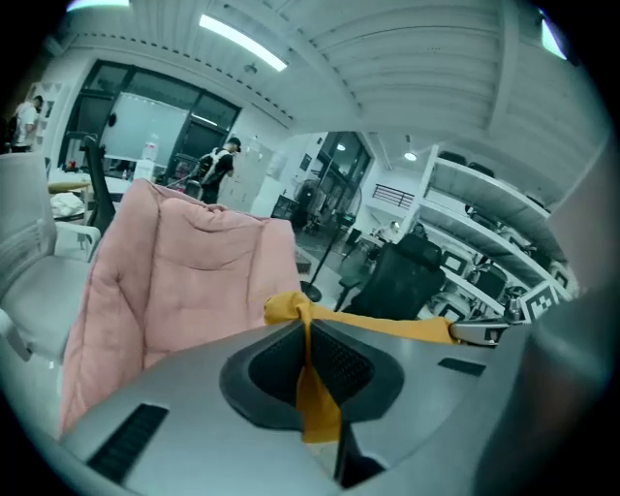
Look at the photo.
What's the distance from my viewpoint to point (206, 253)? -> Around 42.4cm
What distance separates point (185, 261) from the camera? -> Around 38.3cm
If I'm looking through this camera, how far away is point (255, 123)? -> Around 240.7cm
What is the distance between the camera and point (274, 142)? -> Around 288.0cm
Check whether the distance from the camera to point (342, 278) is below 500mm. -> No
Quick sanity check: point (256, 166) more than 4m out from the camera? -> No
